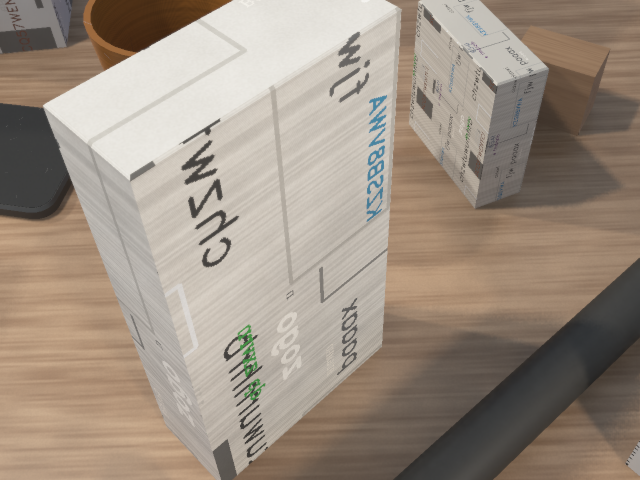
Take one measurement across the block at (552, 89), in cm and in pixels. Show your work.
True span ≈ 4.8 cm
Opposite edges: (542, 123), (568, 36)
Apparent span = √((568 - 542)² + (123 - 36)²) = 91 px
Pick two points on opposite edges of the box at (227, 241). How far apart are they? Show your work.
True span ≈ 9.8 cm
Opposite edges: (112, 286), (391, 178)
Apparent span = √((391 - 112)² + (286 - 178)²) = 299 px
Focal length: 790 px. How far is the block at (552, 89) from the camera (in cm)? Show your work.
Distance = focal length × true span / apparent span = 790 × 4.8 / 91 = 41.7 cm
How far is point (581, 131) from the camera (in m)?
0.44
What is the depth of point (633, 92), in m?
0.46
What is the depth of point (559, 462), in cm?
31.7
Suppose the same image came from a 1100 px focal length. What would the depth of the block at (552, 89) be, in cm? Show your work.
Distance = focal length × true span / apparent span = 1100 × 4.8 / 91 = 58.0 cm
